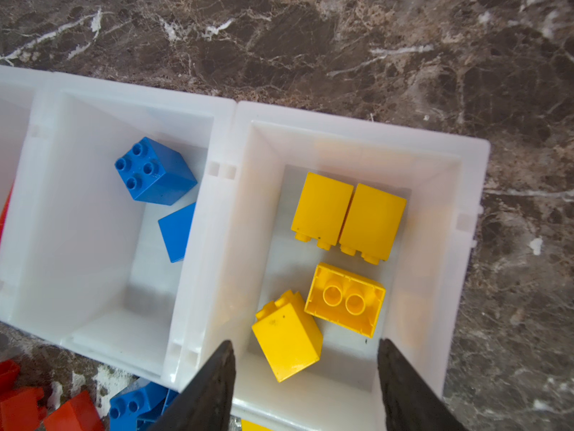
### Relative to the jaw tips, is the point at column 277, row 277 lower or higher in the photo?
higher

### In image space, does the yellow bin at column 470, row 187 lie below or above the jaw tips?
above

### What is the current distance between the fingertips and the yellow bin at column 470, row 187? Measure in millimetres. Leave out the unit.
96

